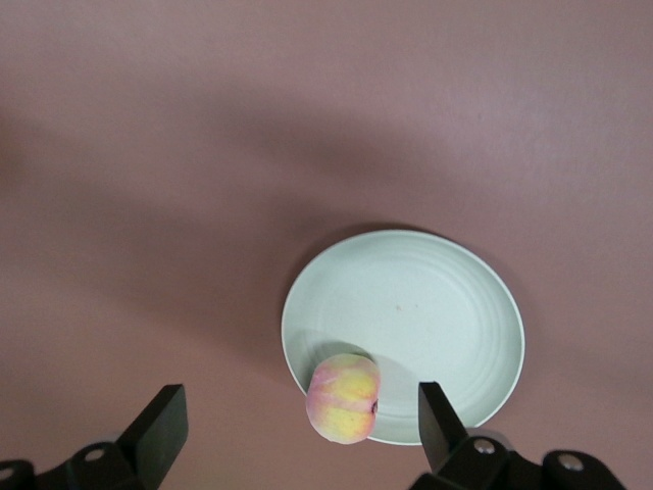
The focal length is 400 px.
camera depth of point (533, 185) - 32.6cm.
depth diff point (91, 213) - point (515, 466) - 32.9cm.
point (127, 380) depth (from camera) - 48.5cm.
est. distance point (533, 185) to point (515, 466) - 27.8cm.
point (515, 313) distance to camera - 33.8cm.
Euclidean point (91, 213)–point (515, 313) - 44.2cm.
